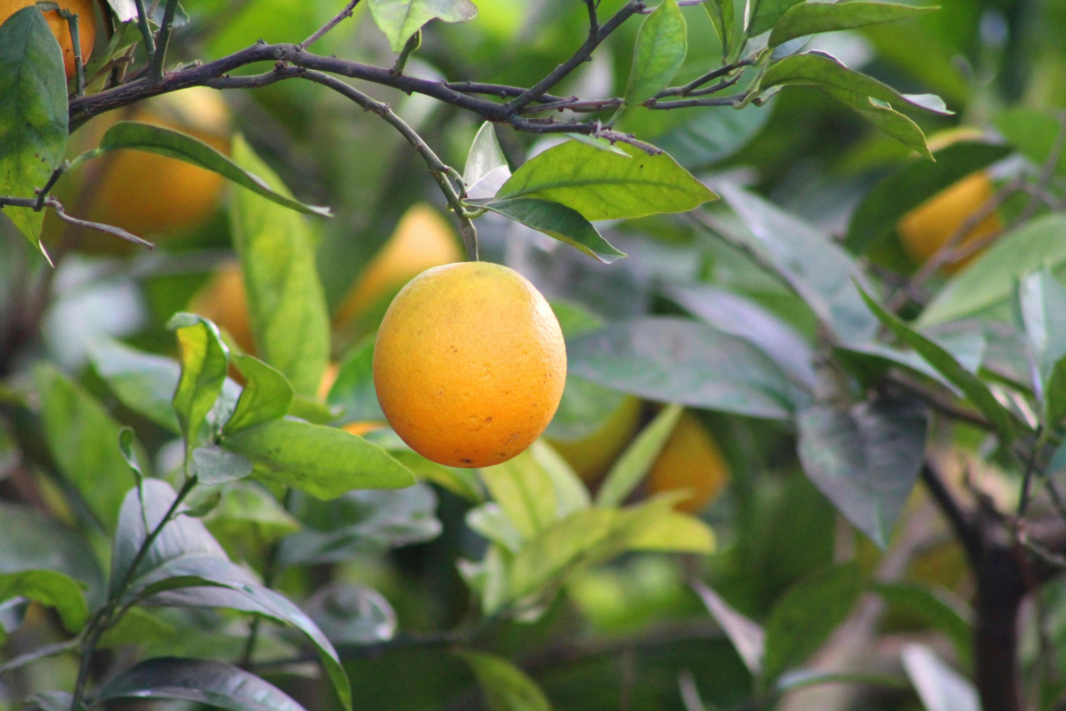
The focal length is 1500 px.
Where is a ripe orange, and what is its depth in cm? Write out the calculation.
Pixel: (468, 365)
Edges: (466, 465), (472, 262)
Apparent size = √((472 - 466)² + (465 - 262)²) = 203 px
Actual size ≈ 7.0 cm
Distance from the camera = focal length × actual size / apparent size = 1500 × 7.0 / 203 = 51.7 cm
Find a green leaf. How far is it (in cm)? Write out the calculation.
Pixel: (279, 279)
Edges: (239, 136), (309, 394)
Apparent size = √((309 - 239)² + (394 - 136)²) = 267 px
Actual size ≈ 12.2 cm
Distance from the camera = focal length × actual size / apparent size = 1500 × 12.2 / 267 = 68.5 cm
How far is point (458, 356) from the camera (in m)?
0.508
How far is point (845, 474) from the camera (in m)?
0.653
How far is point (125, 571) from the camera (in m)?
0.570
